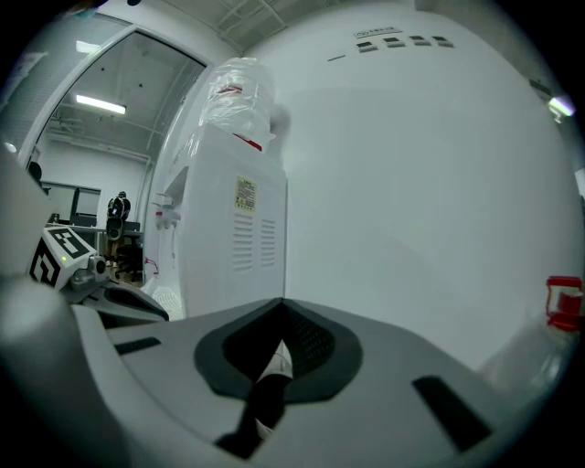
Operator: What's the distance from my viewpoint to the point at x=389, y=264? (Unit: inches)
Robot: I'd say 9.5 in.
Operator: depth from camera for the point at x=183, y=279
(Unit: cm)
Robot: I'd estimate 17.9 cm.
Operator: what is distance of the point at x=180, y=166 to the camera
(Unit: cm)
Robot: Its depth is about 20.4 cm.
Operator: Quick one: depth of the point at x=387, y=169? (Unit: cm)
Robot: The depth is 25.3 cm.
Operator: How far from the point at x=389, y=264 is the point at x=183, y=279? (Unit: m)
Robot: Just about 0.374 m.
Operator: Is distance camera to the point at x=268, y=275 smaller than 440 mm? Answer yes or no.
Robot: yes
